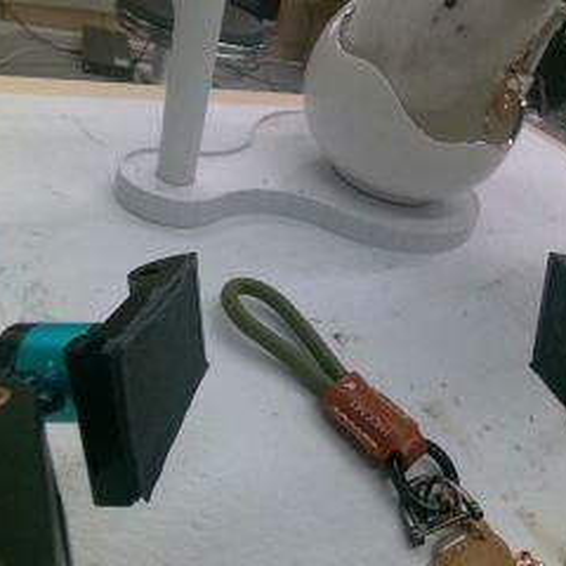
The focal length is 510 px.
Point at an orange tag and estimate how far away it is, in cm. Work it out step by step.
Position in the image: (383, 430)
Opposite edges: (336, 383), (414, 461)
Size in pixels = sqrt((414 - 336)^2 + (461 - 383)^2) = 110 px
True size ≈ 3.9 cm
Depth = focal length * true size / size in pixels = 510 * 3.9 / 110 = 18.1 cm
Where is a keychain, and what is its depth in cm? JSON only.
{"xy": [437, 503], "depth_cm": 17.0}
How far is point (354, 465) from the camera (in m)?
0.18
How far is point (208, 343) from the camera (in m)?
0.20
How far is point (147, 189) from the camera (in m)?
0.25
